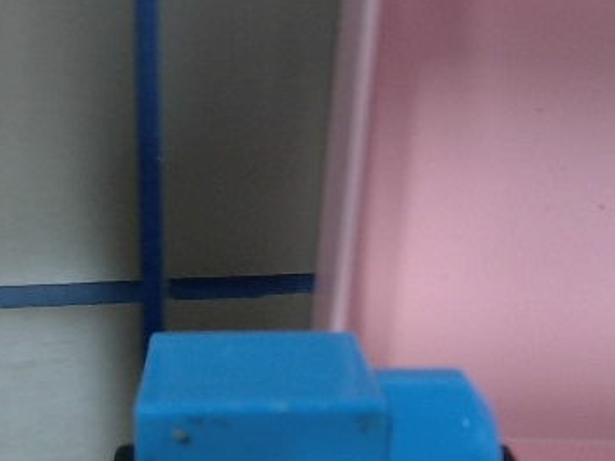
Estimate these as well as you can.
Depth reading at the point at [243, 144] in centimeters? No need to be exact.

32 cm

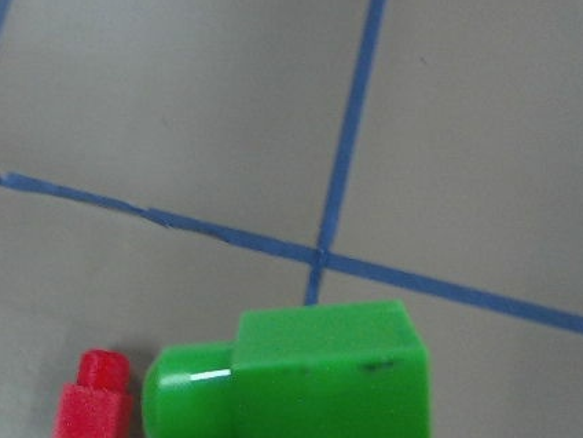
Depth reading at the point at [165, 59] in centimeters? No need to be exact.

40 cm

